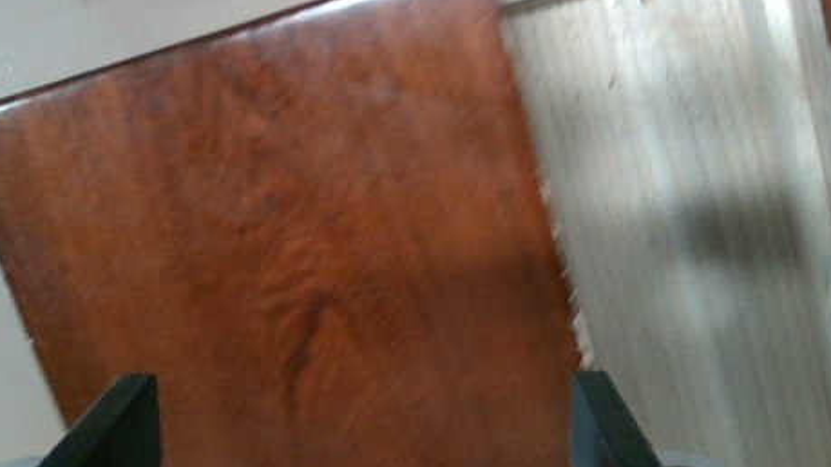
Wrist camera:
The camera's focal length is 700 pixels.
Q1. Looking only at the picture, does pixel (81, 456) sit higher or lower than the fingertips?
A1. lower

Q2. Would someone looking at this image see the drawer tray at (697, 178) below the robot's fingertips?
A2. no

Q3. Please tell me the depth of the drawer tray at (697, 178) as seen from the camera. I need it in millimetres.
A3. 330

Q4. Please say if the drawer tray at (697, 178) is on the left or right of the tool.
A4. right

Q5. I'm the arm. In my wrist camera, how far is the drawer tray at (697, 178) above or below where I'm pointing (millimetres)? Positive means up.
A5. 26

